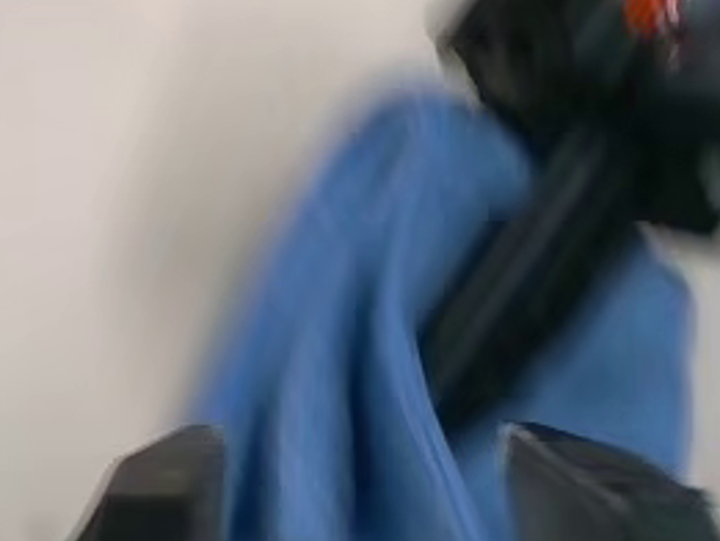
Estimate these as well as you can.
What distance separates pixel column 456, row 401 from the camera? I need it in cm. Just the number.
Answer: 17.4
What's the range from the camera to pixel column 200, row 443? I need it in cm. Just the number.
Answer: 8.5
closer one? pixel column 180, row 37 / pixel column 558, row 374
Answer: pixel column 558, row 374
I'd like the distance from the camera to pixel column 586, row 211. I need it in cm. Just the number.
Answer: 18.4
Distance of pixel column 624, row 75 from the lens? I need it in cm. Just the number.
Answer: 17.6
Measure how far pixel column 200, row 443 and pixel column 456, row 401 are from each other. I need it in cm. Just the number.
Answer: 9.4
